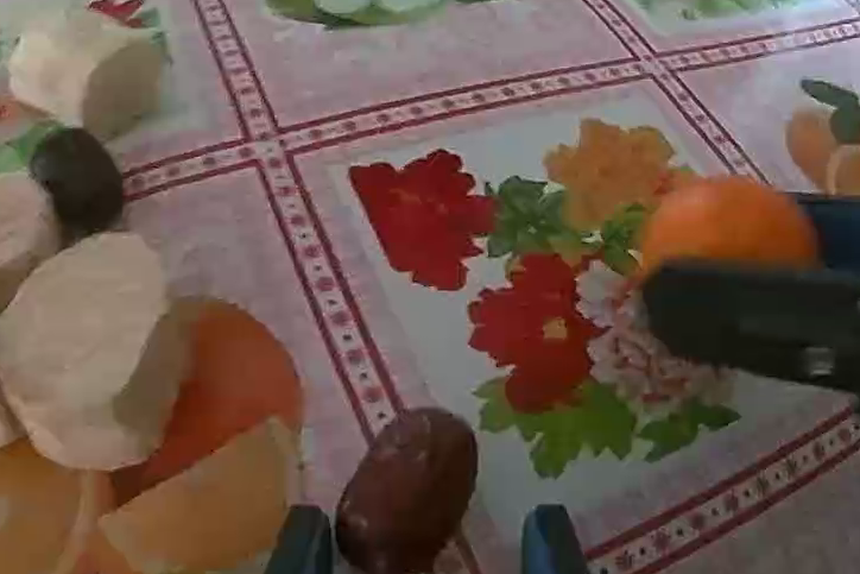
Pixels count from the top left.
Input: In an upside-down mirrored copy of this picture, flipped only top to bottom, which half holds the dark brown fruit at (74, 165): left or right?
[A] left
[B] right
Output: A
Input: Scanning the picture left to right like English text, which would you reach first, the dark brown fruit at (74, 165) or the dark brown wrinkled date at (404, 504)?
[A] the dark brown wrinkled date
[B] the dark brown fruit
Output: B
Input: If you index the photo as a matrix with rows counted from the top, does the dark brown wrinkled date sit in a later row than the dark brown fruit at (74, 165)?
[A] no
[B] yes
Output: B
